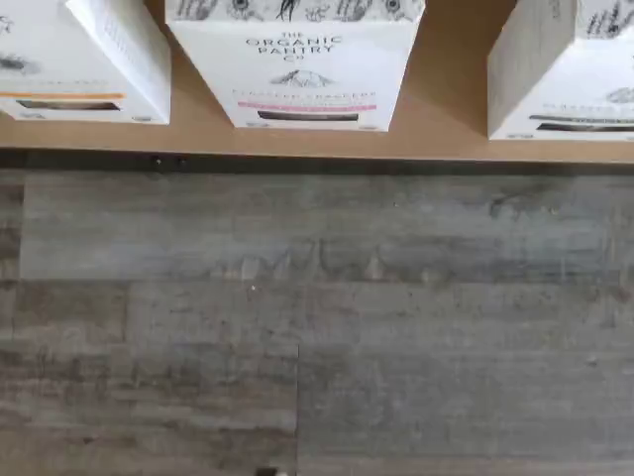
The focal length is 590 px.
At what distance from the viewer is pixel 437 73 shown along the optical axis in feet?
1.52

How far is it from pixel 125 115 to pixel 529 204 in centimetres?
34.0

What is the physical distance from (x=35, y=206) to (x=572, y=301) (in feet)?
1.56

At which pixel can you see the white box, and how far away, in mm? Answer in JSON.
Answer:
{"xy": [579, 74], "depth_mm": 318}

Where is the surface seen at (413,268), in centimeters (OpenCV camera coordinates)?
(7.6, 1.7, 51.8)

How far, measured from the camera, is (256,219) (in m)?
0.53

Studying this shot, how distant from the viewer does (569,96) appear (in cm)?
35.2

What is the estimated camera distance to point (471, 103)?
461mm

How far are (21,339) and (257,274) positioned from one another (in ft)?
0.69

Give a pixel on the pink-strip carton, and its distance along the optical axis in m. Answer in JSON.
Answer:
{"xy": [307, 68], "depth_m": 0.332}

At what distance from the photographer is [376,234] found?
52.2 cm

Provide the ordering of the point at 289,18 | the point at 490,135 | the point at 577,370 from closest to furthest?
the point at 289,18
the point at 490,135
the point at 577,370

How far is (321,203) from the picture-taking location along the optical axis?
527mm

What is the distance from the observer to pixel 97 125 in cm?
46.3

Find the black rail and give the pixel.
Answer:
(318,162)

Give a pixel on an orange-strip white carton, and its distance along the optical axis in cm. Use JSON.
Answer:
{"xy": [79, 60], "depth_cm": 34.9}

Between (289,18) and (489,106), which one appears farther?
(489,106)

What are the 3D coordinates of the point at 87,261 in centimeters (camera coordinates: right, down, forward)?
(-20.9, 1.1, 52.7)

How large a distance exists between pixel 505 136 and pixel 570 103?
3.16 inches

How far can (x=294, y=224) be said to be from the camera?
0.53 m

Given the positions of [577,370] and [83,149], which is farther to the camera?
[577,370]

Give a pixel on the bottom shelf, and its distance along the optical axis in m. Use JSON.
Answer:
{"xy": [445, 99], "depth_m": 0.462}
